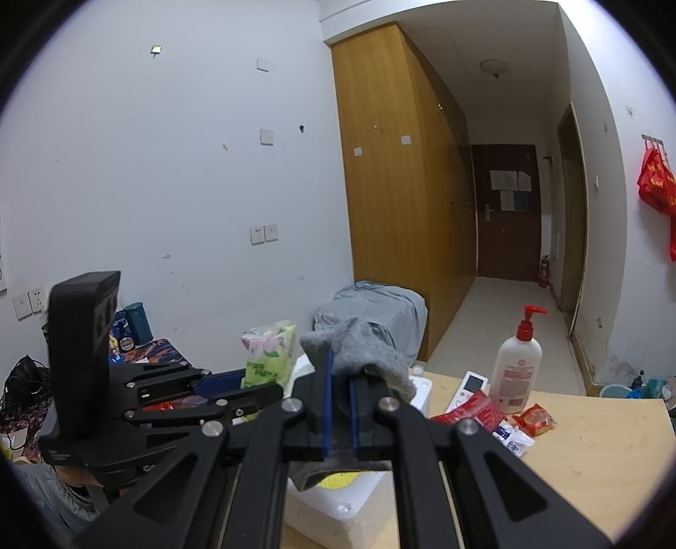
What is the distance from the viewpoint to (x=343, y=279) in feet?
6.095

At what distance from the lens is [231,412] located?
0.138 m

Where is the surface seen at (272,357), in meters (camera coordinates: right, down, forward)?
(-0.047, 0.050, 0.176)

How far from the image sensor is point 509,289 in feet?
9.811

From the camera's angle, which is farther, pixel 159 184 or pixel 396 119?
pixel 396 119

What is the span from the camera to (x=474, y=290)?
10.242 feet

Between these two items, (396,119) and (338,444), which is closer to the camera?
(338,444)

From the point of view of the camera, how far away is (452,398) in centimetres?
42.6

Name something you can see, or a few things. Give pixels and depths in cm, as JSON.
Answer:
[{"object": "glossy white plastic pump bottle", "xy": [518, 372], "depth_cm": 32.2}]

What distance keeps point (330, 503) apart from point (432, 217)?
1691mm

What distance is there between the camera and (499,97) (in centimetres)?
214.7

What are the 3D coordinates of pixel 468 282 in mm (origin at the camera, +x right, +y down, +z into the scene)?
(1672, -70, 3041)

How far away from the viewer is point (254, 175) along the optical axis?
3.855ft

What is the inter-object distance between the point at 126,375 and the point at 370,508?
0.710ft

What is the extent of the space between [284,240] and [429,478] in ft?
4.630

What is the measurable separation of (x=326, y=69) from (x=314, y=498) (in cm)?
222.1

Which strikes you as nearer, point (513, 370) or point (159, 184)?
point (513, 370)

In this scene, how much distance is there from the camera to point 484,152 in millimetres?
3033
